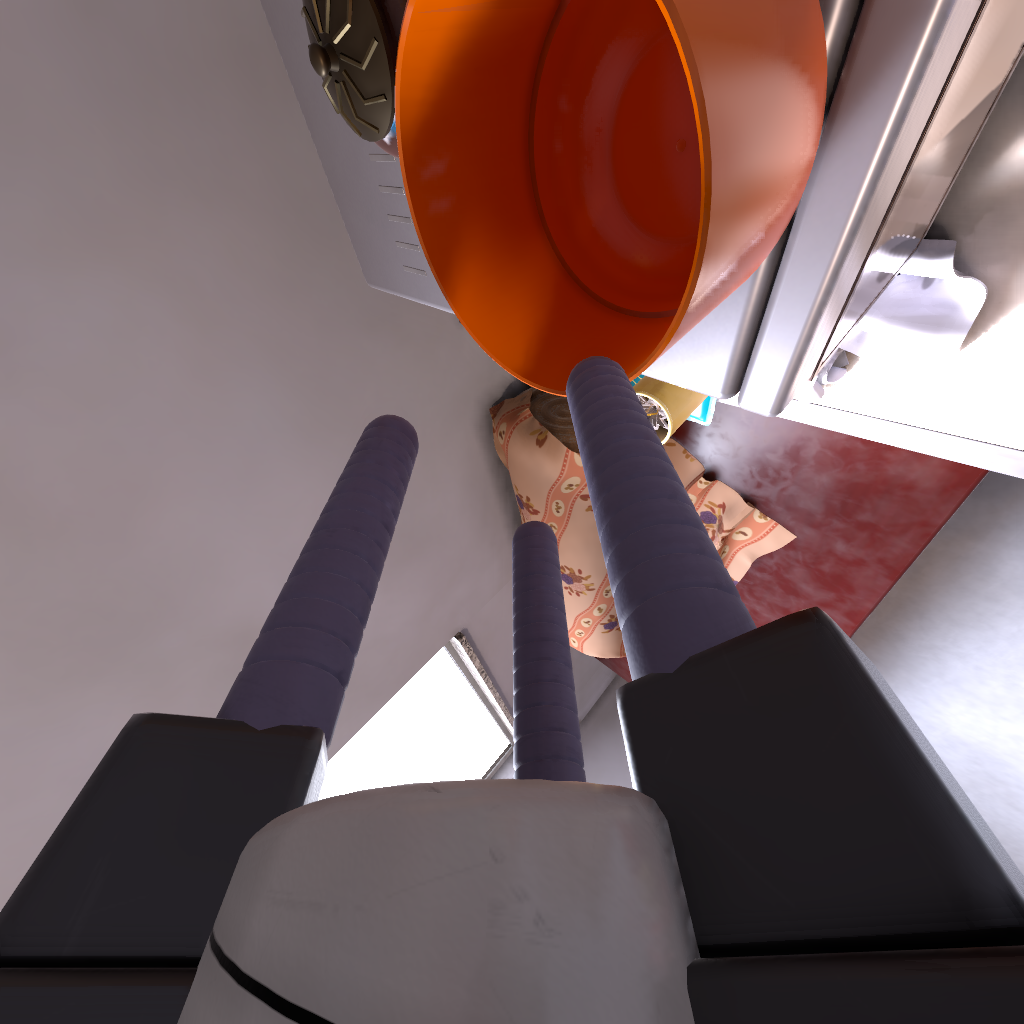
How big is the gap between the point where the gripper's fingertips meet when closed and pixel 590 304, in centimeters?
10.2

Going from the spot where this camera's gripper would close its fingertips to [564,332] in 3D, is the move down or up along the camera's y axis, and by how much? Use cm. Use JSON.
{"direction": "up", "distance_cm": 5.9}

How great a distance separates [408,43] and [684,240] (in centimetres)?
12.3

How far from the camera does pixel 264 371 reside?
0.498m

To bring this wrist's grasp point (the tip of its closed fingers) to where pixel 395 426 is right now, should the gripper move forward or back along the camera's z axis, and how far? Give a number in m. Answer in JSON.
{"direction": "back", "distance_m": 0.020}

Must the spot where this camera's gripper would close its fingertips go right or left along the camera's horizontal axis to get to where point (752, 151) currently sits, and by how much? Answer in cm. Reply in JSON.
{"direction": "right", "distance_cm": 5.5}

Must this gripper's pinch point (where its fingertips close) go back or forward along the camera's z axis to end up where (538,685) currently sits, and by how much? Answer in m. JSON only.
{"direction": "back", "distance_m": 0.033}

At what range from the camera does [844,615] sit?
0.711m

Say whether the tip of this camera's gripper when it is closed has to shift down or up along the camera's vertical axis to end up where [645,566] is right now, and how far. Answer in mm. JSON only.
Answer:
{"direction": "down", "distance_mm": 28}

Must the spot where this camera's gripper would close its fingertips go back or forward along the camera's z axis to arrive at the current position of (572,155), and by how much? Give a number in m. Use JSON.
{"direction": "forward", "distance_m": 0.042}

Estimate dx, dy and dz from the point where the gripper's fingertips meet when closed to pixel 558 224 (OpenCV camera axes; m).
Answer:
(0.023, -0.113, 0.053)

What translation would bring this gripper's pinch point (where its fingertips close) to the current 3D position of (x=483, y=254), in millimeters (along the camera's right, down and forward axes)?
(-10, -89, 36)

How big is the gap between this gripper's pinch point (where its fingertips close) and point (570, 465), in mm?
524

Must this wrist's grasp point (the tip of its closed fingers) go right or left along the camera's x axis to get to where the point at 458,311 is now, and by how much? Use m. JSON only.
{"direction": "left", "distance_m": 0.020}

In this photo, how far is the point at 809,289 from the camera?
163 mm

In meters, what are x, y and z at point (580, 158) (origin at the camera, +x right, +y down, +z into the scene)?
(0.030, -0.155, 0.182)

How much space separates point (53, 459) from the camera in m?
0.402

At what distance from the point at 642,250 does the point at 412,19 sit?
0.394ft

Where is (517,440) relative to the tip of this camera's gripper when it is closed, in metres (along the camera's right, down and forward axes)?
(0.011, -0.099, 0.556)

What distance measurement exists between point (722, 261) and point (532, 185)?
120 millimetres
